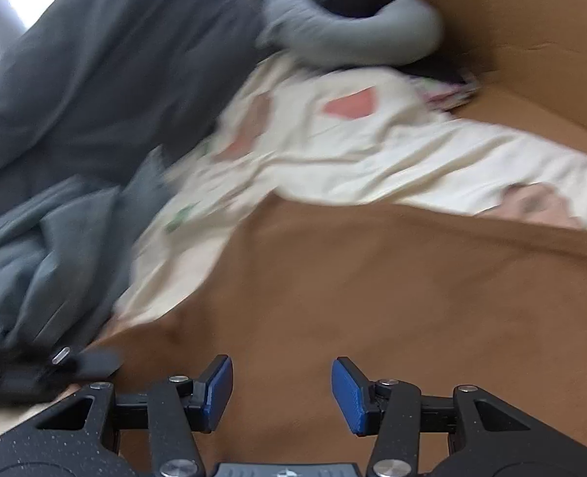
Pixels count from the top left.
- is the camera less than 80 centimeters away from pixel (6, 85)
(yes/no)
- yes
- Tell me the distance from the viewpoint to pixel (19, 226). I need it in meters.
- approximately 0.425 meters
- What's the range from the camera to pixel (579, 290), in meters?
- approximately 0.228 meters
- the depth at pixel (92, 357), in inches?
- approximately 7.9 inches
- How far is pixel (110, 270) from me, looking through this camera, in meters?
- approximately 0.443 meters
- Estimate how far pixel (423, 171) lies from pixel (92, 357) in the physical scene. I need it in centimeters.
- approximately 37.0 centimeters
